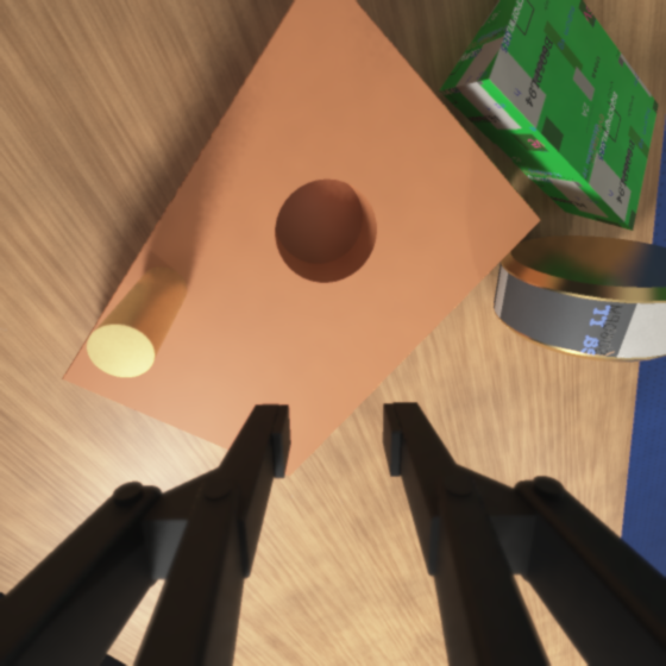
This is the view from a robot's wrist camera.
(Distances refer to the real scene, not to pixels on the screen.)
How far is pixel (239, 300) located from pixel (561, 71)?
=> 16.6cm
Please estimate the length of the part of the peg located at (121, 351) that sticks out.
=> 5.2cm
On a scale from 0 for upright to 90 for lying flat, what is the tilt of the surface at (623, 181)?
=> 54°
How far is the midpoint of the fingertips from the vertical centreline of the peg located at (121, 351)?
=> 6.2cm
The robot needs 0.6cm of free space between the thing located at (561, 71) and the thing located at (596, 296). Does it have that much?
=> yes
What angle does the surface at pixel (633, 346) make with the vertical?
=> 76°
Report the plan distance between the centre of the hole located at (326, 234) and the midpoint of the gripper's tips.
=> 3.3cm
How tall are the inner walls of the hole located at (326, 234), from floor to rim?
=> 2.8cm
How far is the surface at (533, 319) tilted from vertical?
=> 21°
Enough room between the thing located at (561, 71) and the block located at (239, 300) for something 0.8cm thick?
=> yes
